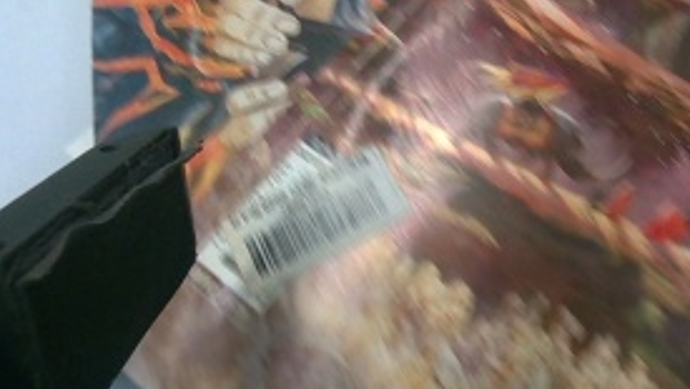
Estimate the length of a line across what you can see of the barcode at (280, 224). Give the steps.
True span ≈ 4.7 cm
Endpoints: (209, 272), (383, 158)
Apparent span = √((383 − 209)² + (272 − 158)²) = 208 px
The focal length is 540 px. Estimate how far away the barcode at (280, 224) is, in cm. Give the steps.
Depth = focal length × true span ÷ apparent span = 540 × 4.7 ÷ 208 = 12.2 cm
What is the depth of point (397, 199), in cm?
12.6
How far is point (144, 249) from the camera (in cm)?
7.2
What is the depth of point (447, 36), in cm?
14.3
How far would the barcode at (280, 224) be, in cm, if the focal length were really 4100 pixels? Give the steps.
Depth = focal length × true span ÷ apparent span = 4100 × 4.7 ÷ 208 = 92.6 cm
